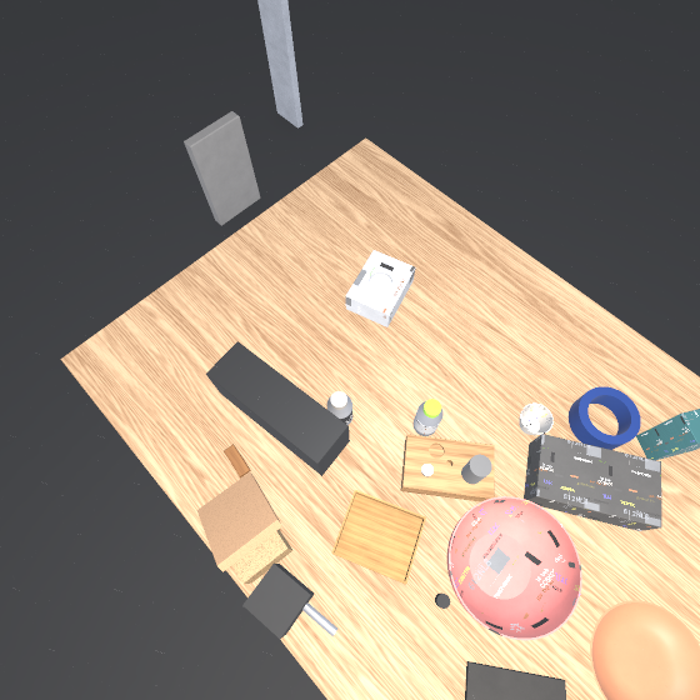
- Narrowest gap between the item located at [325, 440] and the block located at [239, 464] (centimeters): 5.7
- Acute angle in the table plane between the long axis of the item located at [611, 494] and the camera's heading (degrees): 74
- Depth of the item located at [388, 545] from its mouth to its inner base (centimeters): 2.2
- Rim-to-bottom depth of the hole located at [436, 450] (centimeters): 0.6
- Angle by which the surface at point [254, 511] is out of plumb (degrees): 54
